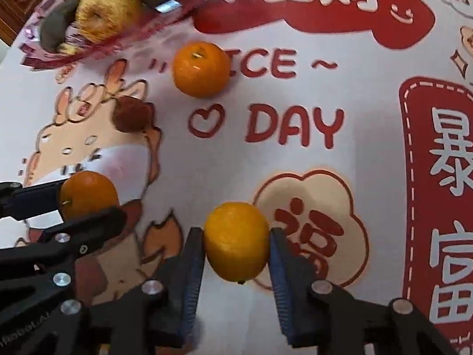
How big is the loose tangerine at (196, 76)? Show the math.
True size: about 4.3 cm
Edges: (187, 95), (215, 44)
Apparent size = sqrt((215 - 187)^2 + (95 - 44)^2) = 58 px
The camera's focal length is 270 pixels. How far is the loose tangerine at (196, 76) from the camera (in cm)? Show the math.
Distance = focal length * true size / apparent size = 270 * 4.3 / 58 = 20.0 cm
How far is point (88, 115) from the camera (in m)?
0.24
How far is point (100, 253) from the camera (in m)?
0.19
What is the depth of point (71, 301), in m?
0.07
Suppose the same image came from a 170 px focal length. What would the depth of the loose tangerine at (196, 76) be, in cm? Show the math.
Distance = focal length * true size / apparent size = 170 * 4.3 / 58 = 12.6 cm
